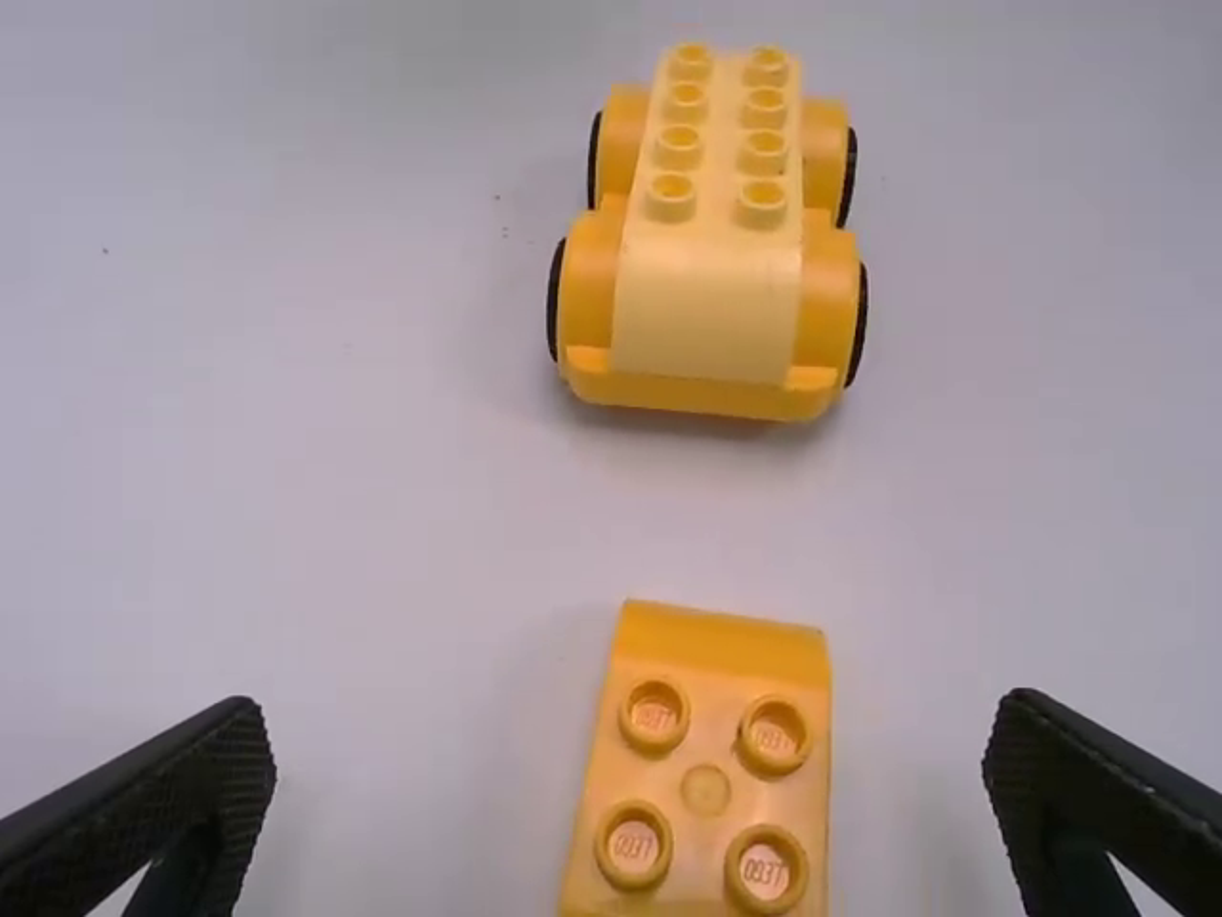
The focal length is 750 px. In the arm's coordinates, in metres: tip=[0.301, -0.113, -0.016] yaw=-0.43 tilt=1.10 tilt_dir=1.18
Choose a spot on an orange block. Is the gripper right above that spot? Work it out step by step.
Orange block: at (707, 789)
Going straight down, the gripper lands at: (633, 745)
Error right in the image ≈ 0.009 m
Error up in the image ≈ -0.006 m
Image right, in the arm's axes = (cos(yaw), sin(yaw)) = (cos(-0.43), sin(-0.43)) = (0.909, -0.417)
Image up, in the arm's axes = (-sin(yaw), cos(yaw)) = (0.417, 0.909)
Move = error right × image right + error up × image up = 0.009 × (0.909, -0.417) + (-0.006) × (0.417, 0.909) = (0.006, -0.009) m
Goal = tip + move = (0.301, -0.113) + (0.006, -0.009) = (0.307, -0.122) m
Distance to move = √(0.006² + (-0.009)²) = 0.011 m
Lined up (within 0.02 m)? 0.011 < 0.02, so yes
